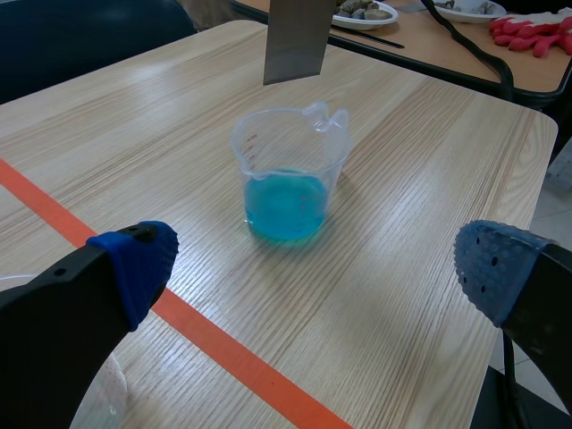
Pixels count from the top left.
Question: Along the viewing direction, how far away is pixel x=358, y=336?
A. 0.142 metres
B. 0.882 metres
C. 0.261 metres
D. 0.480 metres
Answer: C

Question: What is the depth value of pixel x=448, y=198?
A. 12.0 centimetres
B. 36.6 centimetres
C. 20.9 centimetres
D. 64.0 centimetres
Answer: B

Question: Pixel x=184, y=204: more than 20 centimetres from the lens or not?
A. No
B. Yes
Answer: B

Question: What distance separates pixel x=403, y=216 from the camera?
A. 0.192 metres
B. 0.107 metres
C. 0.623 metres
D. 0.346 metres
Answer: D

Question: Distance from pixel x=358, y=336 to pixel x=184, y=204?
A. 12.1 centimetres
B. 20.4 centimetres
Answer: B

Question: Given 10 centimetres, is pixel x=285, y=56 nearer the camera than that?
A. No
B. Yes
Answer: A

